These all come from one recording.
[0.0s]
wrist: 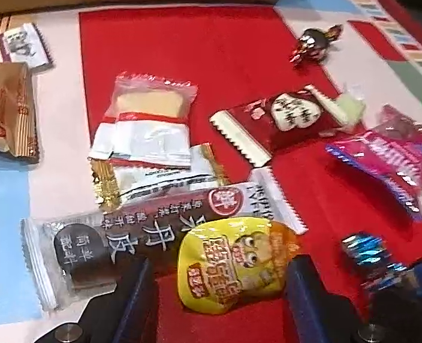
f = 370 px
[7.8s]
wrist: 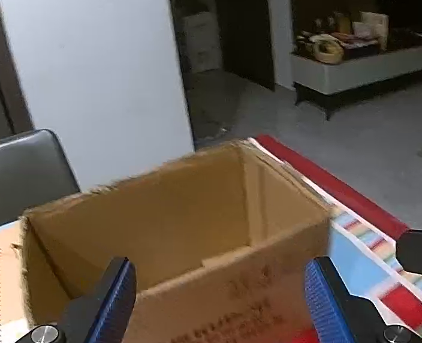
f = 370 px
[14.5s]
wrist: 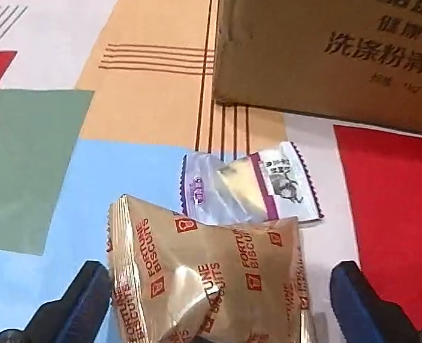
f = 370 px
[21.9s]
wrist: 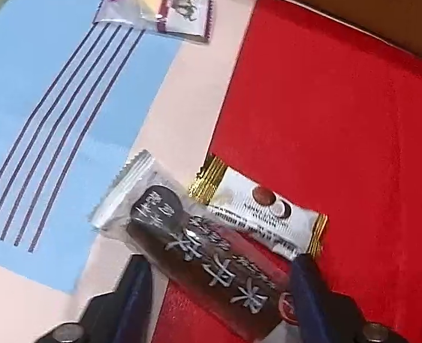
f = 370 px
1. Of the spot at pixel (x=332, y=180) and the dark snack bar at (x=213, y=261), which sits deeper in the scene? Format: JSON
{"value": "spot at pixel (x=332, y=180)"}
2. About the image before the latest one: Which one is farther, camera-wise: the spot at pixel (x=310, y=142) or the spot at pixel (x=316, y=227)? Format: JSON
{"value": "spot at pixel (x=310, y=142)"}
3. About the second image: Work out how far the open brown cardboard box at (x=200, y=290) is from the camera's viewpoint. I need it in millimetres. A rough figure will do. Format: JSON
{"value_mm": 237}
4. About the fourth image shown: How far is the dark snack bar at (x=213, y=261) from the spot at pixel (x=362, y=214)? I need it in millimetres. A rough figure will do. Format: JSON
{"value_mm": 79}
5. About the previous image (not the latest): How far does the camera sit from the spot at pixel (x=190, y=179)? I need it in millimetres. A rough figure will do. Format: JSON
{"value_mm": 173}
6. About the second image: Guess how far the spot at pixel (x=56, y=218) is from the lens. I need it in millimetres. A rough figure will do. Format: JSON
{"value_mm": 328}
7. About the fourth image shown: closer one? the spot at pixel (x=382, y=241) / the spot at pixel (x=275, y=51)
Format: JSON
{"value": "spot at pixel (x=382, y=241)"}
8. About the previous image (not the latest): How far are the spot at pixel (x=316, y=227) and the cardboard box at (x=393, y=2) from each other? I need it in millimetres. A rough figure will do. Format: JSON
{"value_mm": 113}
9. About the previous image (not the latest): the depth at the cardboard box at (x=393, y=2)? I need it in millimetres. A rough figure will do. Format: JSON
{"value_mm": 142}
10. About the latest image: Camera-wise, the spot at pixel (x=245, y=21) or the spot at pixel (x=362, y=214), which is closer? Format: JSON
{"value": "spot at pixel (x=362, y=214)"}
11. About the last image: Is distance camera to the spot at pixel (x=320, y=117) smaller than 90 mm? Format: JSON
{"value": false}
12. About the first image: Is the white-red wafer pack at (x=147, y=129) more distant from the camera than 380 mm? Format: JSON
{"value": false}
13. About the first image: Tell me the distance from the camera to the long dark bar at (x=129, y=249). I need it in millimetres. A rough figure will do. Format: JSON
{"value_mm": 125}
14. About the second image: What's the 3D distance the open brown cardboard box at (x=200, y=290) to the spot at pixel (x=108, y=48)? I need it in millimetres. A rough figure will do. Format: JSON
{"value_mm": 1199}
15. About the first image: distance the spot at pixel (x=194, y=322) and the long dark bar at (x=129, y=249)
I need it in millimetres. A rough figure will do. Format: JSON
{"value_mm": 36}
